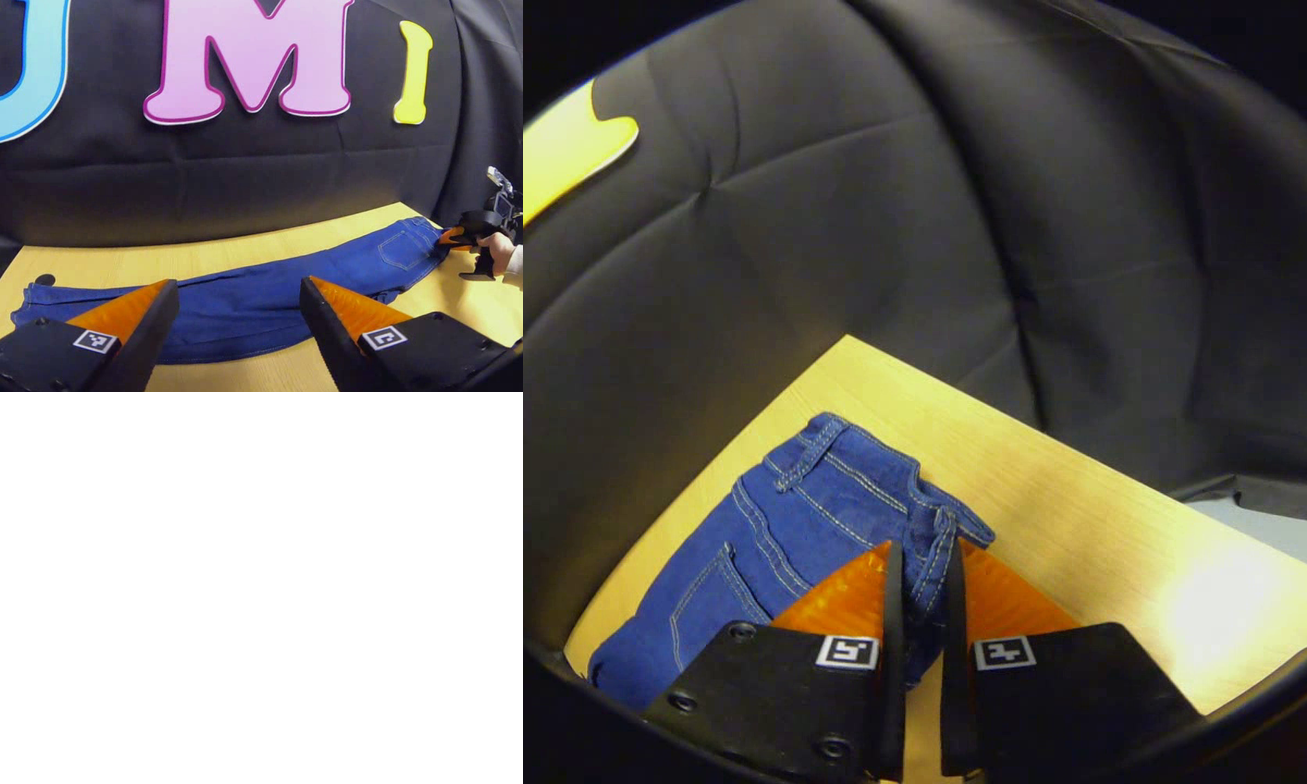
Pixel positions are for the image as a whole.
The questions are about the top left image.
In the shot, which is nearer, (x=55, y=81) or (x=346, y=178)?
(x=55, y=81)

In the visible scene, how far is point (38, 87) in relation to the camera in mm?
207

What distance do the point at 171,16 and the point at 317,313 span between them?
0.39 metres

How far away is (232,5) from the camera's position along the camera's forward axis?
255 mm

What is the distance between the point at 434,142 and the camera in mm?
634

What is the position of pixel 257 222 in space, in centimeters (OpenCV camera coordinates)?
(-0.8, 6.2, 51.9)

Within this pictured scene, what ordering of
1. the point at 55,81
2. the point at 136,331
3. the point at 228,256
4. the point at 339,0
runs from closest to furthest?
1. the point at 136,331
2. the point at 55,81
3. the point at 339,0
4. the point at 228,256

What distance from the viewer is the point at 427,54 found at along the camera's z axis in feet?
1.47

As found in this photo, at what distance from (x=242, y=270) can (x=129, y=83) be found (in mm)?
405

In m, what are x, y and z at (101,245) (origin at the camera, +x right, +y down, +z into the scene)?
(-0.325, 0.126, 0.433)

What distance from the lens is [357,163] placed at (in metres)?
0.52

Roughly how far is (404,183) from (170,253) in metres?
0.66

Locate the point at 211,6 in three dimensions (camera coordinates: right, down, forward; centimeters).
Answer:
(-6.3, -29.6, 24.6)

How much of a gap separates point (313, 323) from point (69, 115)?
15.00 inches

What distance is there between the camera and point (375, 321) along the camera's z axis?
0.10 metres

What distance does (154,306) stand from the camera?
112 millimetres

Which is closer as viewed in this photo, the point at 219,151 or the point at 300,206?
the point at 219,151

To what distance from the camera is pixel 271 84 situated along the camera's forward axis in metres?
0.35

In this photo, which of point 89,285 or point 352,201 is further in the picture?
point 352,201

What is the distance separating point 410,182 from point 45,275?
982mm

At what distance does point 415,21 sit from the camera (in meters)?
0.39

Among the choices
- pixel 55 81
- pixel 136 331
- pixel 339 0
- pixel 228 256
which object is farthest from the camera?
pixel 228 256

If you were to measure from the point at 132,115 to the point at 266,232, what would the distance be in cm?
39.0
